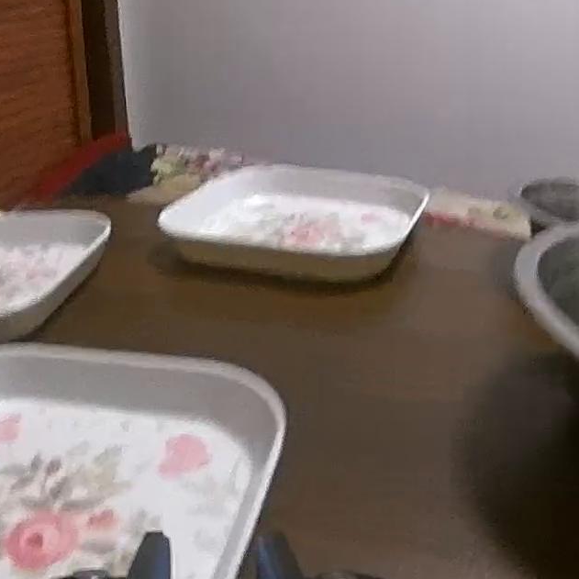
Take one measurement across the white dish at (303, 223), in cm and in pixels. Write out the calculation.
Actual span ≈ 14.9 cm
Opposite edges: (168, 206), (408, 235)
Span in pixels = √((408 − 168)² + (235 − 206)²) = 242 px
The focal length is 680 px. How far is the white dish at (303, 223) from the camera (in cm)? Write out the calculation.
Distance from the camera = focal length × actual span / span in pixels = 680 × 14.9 / 242 = 41.9 cm
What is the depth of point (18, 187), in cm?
118.6
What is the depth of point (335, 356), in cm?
28.5
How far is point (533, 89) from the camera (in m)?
1.772
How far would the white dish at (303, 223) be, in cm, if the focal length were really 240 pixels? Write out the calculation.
Distance from the camera = focal length × actual span / span in pixels = 240 × 14.9 / 242 = 14.8 cm
